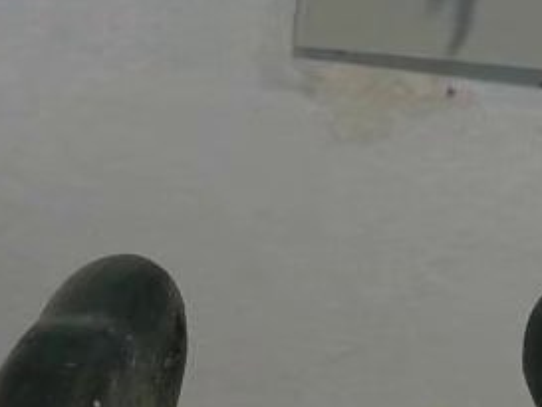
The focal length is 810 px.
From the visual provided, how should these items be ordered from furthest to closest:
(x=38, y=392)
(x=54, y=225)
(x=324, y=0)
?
(x=54, y=225), (x=324, y=0), (x=38, y=392)

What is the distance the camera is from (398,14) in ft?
1.485

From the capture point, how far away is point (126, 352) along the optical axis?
3.00 inches

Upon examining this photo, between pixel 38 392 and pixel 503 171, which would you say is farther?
pixel 503 171

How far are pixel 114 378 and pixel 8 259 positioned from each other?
487 mm

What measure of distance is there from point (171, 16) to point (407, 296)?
228mm

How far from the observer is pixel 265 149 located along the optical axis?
49.1cm

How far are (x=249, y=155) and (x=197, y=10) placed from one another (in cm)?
9.0

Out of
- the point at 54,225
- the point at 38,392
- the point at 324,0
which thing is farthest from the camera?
the point at 54,225

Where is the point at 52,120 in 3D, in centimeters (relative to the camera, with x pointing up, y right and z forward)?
(5.0, -13.1, 49.5)

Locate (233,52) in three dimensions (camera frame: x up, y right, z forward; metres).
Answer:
(0.087, -0.021, 0.470)

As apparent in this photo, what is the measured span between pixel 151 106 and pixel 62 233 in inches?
4.16

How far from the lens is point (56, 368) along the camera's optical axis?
7.2cm

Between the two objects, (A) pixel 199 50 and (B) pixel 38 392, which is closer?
(B) pixel 38 392

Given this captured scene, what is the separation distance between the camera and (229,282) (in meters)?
0.526

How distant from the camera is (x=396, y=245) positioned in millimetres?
508

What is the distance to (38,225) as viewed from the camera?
0.522 m

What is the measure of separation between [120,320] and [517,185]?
0.438 m

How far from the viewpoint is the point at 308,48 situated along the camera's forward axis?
0.465 m

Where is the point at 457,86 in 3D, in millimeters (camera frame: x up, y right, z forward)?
(68, 108, 466)

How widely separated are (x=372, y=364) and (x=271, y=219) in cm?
12.5

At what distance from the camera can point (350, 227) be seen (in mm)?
505
